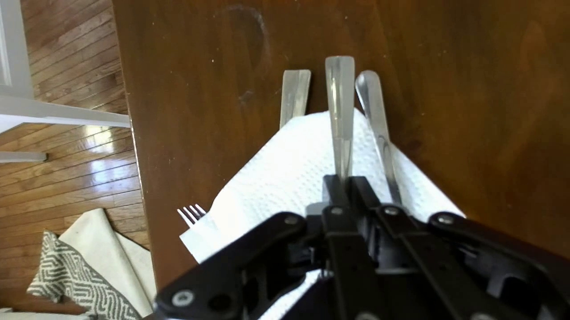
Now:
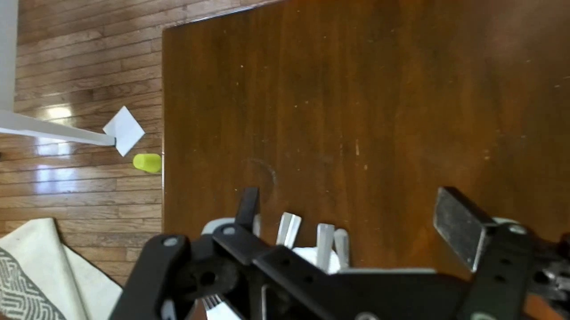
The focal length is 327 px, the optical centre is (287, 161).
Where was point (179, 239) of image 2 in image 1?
on the gripper
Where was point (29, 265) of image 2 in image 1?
[90, 255]
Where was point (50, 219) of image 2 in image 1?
[100, 210]
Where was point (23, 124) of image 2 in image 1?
[46, 111]
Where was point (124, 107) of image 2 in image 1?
hidden
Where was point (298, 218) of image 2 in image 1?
[307, 74]
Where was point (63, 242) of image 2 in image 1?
[115, 229]
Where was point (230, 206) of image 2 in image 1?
[208, 87]
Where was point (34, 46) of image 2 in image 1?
[56, 43]
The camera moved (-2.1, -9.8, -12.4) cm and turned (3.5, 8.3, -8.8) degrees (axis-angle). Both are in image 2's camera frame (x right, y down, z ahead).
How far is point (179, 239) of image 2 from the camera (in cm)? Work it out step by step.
Match in image 1: it moves with the camera, so can't triangulate
Depth by eye ~ 10.8 cm
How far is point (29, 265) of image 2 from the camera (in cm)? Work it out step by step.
Match in image 1: (90, 255)
Lens distortion: small
Corrected for the turn = (90, 255) rotated by (-3.5, -8.3, 8.8) degrees = (-2, 249)
Shift in x = -2 - 29 = -31 px
Pixels from centre = -2 - 287 = -289 px
Depth = (focal length * move right - pixels from centre * move ahead) / shift = (327 * (-2.1) - (-289) * (-12.4)) / (-31) = (-686.7 - 3583.6) / (-31) = -4270.3 / (-31) = 137.8 cm
